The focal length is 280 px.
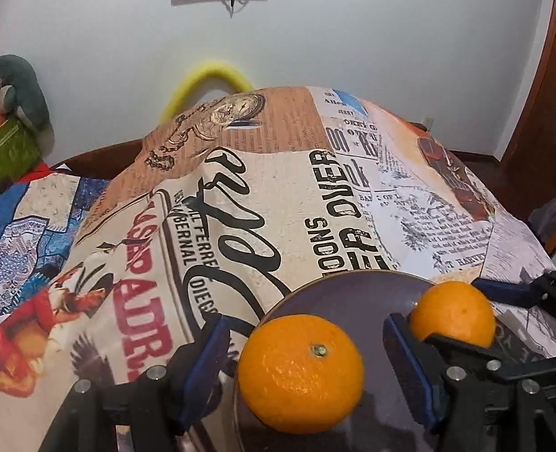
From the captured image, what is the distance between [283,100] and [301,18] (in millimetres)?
893

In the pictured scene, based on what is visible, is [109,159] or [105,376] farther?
[109,159]

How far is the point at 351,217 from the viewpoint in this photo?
0.939ft

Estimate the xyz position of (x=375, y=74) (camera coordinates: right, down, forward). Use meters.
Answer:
(0.480, -0.799, 1.217)

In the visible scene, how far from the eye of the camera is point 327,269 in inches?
9.14

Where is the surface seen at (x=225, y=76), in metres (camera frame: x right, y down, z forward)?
(-0.250, -0.678, 1.109)

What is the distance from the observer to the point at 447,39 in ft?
3.477

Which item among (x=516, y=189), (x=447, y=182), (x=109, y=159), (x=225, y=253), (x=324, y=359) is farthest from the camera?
(x=516, y=189)

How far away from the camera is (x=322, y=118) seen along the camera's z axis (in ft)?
1.413

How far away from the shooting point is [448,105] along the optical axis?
1.385 metres

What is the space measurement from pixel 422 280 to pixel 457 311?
2.31 inches

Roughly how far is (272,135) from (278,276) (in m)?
0.231

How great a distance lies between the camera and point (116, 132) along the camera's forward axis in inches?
45.22

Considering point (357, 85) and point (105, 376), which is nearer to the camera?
point (105, 376)

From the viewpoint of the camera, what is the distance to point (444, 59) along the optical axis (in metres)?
1.153

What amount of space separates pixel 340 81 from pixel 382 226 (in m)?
1.203

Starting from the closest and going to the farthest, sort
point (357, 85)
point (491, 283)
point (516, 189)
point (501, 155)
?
point (491, 283) < point (357, 85) < point (516, 189) < point (501, 155)

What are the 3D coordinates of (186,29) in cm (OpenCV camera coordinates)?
(-41.6, -84.4, 91.9)

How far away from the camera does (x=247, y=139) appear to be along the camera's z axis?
1.220ft

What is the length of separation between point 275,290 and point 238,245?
6.0 cm

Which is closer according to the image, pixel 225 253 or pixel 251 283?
pixel 251 283

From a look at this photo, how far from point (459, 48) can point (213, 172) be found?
1.682 meters

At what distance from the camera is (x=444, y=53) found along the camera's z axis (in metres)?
1.125
